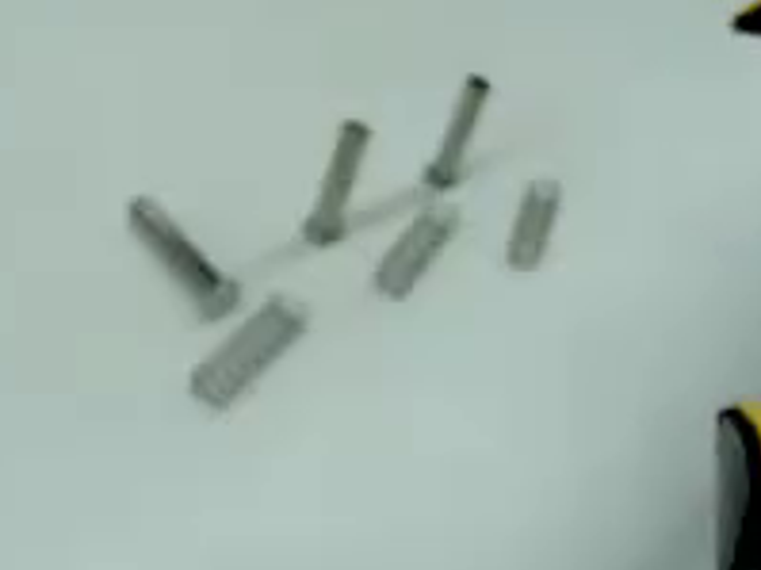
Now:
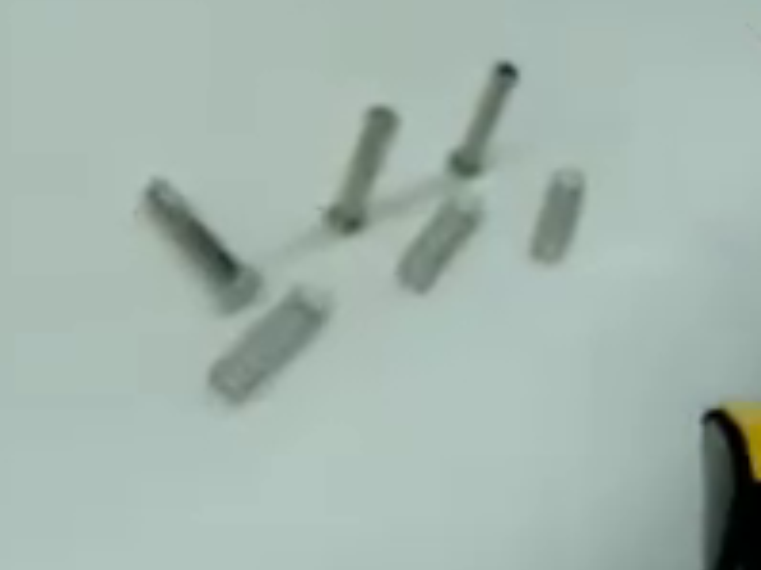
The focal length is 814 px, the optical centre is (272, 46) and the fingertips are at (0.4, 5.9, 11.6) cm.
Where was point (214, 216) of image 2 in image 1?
[195, 229]
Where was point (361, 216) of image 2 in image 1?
[338, 227]
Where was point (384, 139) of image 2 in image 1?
[358, 152]
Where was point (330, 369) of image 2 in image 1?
[312, 375]
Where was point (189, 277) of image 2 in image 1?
[172, 288]
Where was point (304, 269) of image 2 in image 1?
[282, 279]
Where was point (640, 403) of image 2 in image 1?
[629, 406]
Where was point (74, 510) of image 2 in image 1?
[61, 513]
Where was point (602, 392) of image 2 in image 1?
[578, 392]
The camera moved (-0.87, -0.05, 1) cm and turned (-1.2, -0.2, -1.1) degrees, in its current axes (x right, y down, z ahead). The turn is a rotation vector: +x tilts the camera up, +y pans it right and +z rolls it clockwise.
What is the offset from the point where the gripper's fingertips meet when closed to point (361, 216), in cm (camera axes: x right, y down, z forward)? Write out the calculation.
In image 1: (338, 227)
Lens distortion: small
Without the rotation = (338, 227) rotated by (1.2, 0.2, 1.1) degrees = (337, 210)
Disparity in x = 337 - 361 = -24 px
Pixels from centre = 337 - 272 = 65 px
Depth = (focal length * move right - pixels from centre * move ahead) / disparity = (814 * (-0.87) - 65 * 1) / (-24) = (-708.18 - 65) / (-24) = -773.18 / (-24) = 32.2 cm
Right of the camera ~ 3.6 cm
Down from the camera ~ 6.9 cm
From the fingertips = (right, down, depth) - fingertips = (3.6, 6.9, 32.2) - (0.4, 5.9, 11.6) = (3.2, 1.0, 20.6) cm
Would closing now pinch that exact spot? no
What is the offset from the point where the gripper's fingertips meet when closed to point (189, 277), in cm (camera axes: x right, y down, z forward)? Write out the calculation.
In image 1: (172, 288)
Lens distortion: too large to triangulate
Depth ~ 28.8 cm
Right of the camera ~ -3.0 cm
Down from the camera ~ 8.4 cm
From the fingertips = (right, down, depth) - fingertips = (-3.0, 8.4, 28.8) - (0.4, 5.9, 11.6) = (-3.4, 2.5, 17.2) cm
Would closing now pinch that exact spot? no
